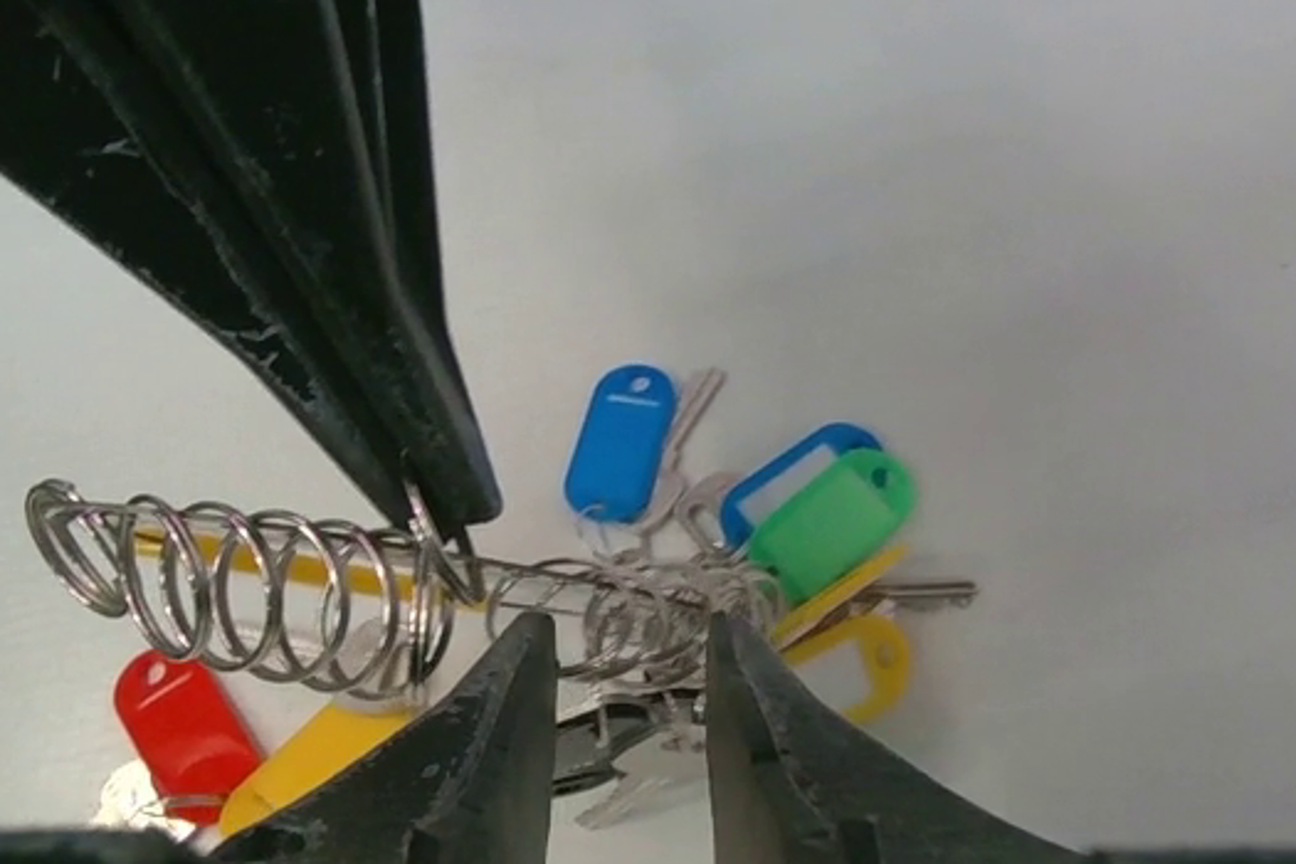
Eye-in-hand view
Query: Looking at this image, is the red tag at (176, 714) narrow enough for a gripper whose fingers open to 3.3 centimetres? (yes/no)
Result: Yes.
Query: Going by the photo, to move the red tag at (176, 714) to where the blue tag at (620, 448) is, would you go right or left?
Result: Right.
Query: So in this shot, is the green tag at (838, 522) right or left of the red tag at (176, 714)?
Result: Right.
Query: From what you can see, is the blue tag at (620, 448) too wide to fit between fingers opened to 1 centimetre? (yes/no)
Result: Yes.
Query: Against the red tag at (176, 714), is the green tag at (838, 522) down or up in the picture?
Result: Up.
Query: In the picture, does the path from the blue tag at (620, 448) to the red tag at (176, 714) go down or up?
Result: Down.
